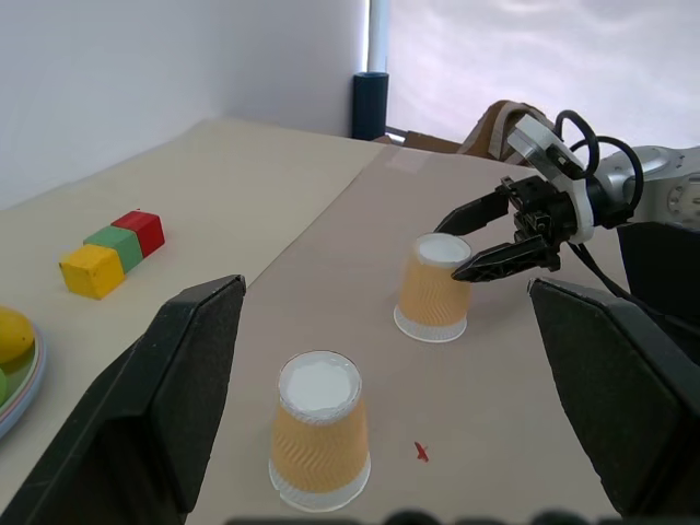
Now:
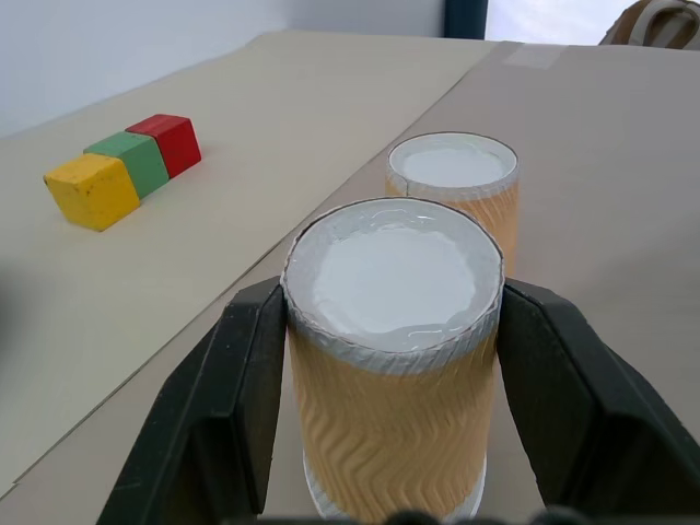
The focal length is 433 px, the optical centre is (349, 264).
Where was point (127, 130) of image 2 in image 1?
[113, 224]
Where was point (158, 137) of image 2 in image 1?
[138, 231]
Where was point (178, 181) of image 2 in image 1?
[150, 259]
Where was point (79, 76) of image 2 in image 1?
[52, 164]
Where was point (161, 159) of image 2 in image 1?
[139, 245]
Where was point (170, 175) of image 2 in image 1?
[144, 255]
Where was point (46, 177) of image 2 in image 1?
[62, 263]
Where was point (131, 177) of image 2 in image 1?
[120, 260]
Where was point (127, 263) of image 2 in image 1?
[125, 322]
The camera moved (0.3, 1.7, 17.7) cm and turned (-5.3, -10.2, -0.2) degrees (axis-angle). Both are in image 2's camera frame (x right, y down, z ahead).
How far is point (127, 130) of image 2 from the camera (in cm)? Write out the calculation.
Match in image 1: (113, 224)
Lens distortion: small
With the camera's turn undone = (113, 224) rotated by (5.3, 10.2, 0.2) degrees = (203, 187)
Disparity in x = 203 - 127 = 76 px
Pixels from centre = 203 - 349 = -146 px
Depth = (focal length × move right - pixels from centre × move ahead) / disparity = (433 × 0.3 - (-146) × 17.7) / 76 = (129.9 - (-2584.2)) / 76 = 2714.1 / 76 = 35.7 cm
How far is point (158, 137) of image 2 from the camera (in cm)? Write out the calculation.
Match in image 1: (138, 231)
Lens distortion: small
With the camera's turn undone = (138, 231) rotated by (5.3, 10.2, 0.2) degrees = (225, 193)
Disparity in x = 225 - 158 = 67 px
Pixels from centre = 225 - 349 = -124 px
Depth = (focal length × move right - pixels from centre × move ahead) / disparity = (433 × 0.3 - (-124) × 17.7) / 67 = (129.9 - (-2194.8)) / 67 = 2324.7 / 67 = 34.7 cm
